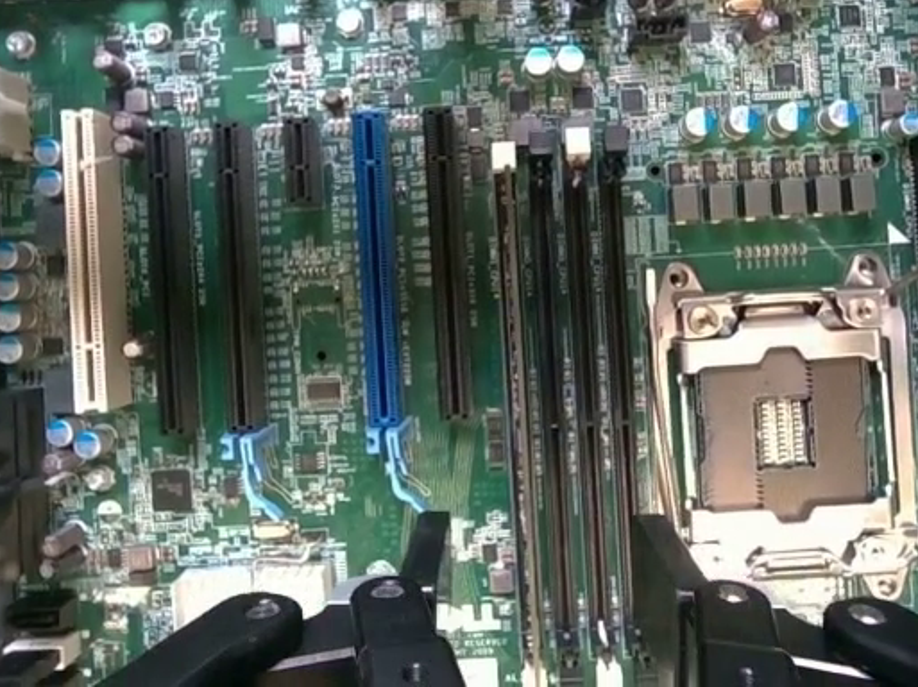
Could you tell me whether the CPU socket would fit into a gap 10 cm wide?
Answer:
Yes
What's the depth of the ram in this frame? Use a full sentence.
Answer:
From where the picture was taken, the ram is about 20.6 cm away.
